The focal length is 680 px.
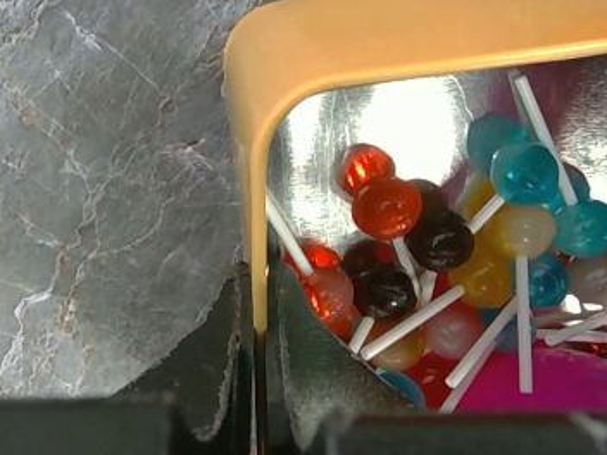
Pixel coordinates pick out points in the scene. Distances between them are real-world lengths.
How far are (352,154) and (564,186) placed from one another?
4.7 centimetres

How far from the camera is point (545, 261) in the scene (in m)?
0.16

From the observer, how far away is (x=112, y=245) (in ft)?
0.60

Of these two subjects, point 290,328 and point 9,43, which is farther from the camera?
point 9,43

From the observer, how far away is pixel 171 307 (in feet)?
0.62

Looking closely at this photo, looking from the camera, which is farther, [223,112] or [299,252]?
[223,112]

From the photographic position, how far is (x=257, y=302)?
10.9 centimetres

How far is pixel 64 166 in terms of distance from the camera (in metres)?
0.17

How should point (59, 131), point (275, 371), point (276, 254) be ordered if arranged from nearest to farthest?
point (275, 371) < point (276, 254) < point (59, 131)

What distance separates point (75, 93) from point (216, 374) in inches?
4.31

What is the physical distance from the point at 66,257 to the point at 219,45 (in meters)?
0.07

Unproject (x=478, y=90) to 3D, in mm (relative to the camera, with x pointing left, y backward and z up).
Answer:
(-39, -151, 31)

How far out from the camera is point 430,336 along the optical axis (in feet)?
0.52

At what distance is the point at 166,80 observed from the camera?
0.17 metres

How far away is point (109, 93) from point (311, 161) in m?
0.06

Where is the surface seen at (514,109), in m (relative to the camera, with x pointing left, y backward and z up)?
(-0.047, -0.151, 0.026)

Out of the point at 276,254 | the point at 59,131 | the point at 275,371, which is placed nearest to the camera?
the point at 275,371

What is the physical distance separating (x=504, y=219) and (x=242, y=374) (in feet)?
0.28

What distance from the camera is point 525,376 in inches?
5.80

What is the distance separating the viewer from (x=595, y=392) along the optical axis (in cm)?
14.0

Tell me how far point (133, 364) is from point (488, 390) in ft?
0.33

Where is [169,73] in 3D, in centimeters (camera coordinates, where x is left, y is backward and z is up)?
(3.4, -17.1, 4.0)

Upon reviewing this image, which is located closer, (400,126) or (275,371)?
(275,371)
